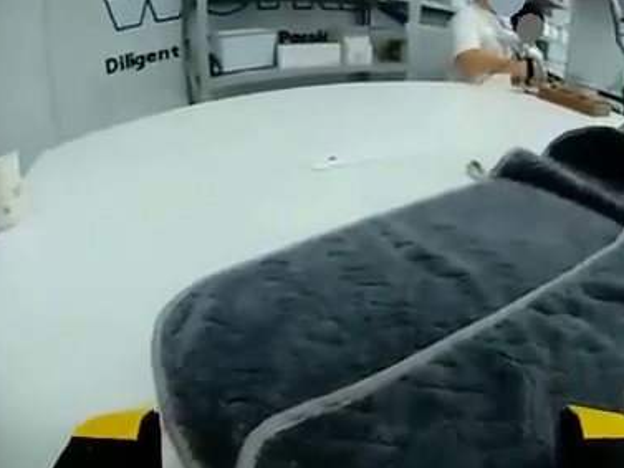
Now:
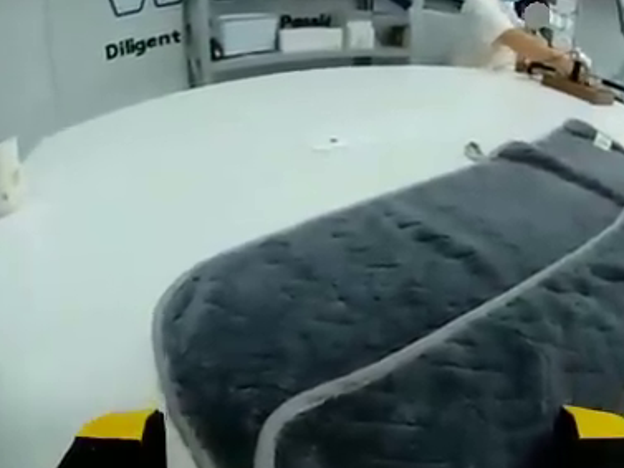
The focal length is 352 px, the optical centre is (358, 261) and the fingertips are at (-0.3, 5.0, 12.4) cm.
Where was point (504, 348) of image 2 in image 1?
[486, 370]
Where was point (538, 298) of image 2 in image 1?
[526, 320]
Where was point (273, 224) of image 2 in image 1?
[275, 242]
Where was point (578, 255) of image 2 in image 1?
[572, 275]
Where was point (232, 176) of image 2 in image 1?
[231, 193]
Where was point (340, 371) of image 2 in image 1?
[324, 389]
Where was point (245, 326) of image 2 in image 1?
[239, 343]
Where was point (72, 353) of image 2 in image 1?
[70, 363]
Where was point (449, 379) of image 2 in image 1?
[430, 400]
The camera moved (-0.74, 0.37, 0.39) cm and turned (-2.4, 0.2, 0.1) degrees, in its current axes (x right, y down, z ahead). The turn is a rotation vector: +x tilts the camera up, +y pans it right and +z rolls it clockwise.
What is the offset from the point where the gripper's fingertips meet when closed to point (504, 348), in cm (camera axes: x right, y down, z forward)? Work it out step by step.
Match in image 1: (486, 370)
Lens distortion: noticeable, but triangulation still works here
Corrected for the turn = (486, 370) rotated by (2.4, -0.2, -0.1) degrees = (483, 354)
Parallax in x = 483 - 504 = -21 px
Pixels from centre = 483 - 358 = 125 px
Depth = (focal length * move right - pixels from centre * move ahead) / parallax = (352 * (-0.74) - 125 * 0.39) / (-21) = (-260.48 - 48.75) / (-21) = -309.23 / (-21) = 14.7 cm
Right of the camera ≈ 6.6 cm
Down from the camera ≈ 3.9 cm
Offset = (right, down, depth) - fingertips = (6.6, 3.9, 14.7) - (-0.3, 5.0, 12.4) = (6.9, -1.1, 2.3) cm
Between the fingers? no
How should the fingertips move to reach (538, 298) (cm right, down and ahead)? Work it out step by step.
Match in image 1: (526, 320)
Lens distortion: too large to triangulate
Depth by eye ≈ 18.4 cm
Right of the camera ≈ 10.5 cm
Down from the camera ≈ 2.1 cm
Offset = (right, down, depth) - fingertips = (10.5, 2.1, 18.4) - (-0.3, 5.0, 12.4) = (10.8, -2.9, 6.0) cm
Between the fingers? no
